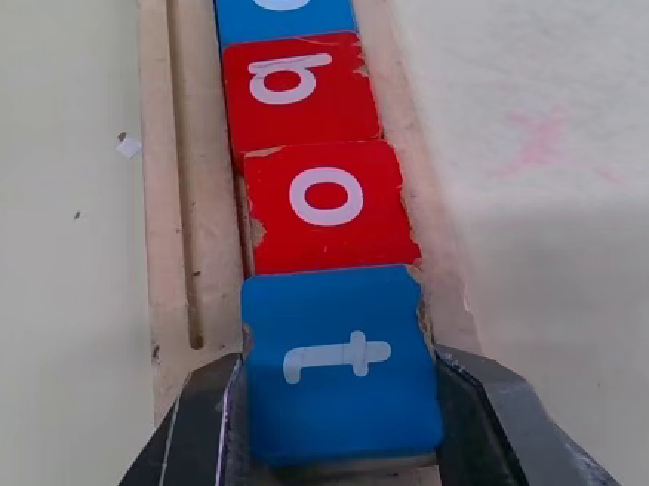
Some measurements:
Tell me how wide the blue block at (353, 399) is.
29 millimeters
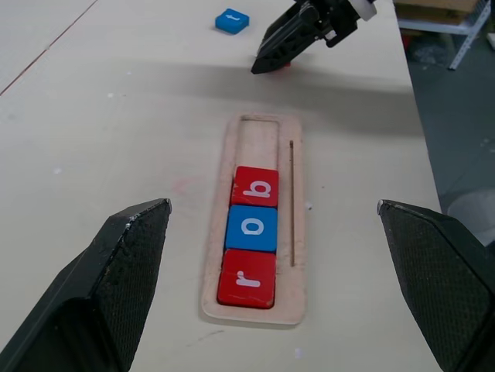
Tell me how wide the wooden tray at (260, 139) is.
60 millimeters
